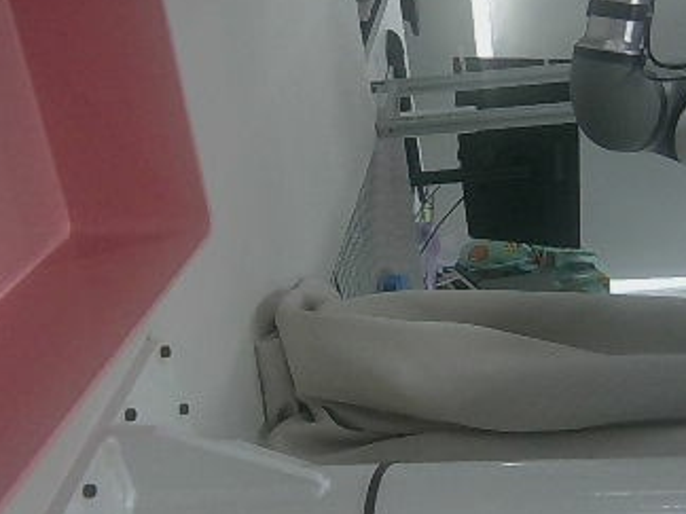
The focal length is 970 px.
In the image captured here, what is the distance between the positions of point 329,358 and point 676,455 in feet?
1.235

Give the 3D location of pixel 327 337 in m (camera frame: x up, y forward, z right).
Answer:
(-0.085, 1.027, -0.017)

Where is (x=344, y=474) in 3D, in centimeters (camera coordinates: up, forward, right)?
(-16.0, 70.9, 0.1)

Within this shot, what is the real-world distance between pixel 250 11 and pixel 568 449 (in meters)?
0.608

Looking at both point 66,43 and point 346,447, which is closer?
point 66,43

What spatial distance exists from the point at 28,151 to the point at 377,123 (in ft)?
4.216

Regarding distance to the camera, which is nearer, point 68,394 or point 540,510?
point 68,394

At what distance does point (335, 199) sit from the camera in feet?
4.884

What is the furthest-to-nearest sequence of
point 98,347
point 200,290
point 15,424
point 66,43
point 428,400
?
point 428,400 → point 200,290 → point 66,43 → point 98,347 → point 15,424

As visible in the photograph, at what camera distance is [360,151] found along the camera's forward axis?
5.623 feet

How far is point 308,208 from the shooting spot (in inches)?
52.30

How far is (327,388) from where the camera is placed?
3.432 ft

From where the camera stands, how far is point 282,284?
46.46 inches

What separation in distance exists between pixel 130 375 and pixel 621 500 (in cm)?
36.9

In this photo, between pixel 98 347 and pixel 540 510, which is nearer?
pixel 98 347

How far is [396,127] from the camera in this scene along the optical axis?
188.3 cm

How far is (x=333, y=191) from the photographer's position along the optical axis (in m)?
1.476

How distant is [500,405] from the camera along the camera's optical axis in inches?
39.95

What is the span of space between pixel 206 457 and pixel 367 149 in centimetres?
112.7

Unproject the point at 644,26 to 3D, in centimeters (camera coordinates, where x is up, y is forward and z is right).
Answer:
(29.8, 125.6, 38.9)

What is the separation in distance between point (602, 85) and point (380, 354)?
51.3 centimetres

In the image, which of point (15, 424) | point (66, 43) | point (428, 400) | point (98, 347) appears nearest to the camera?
point (15, 424)

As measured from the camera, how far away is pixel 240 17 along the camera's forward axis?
3.581 ft
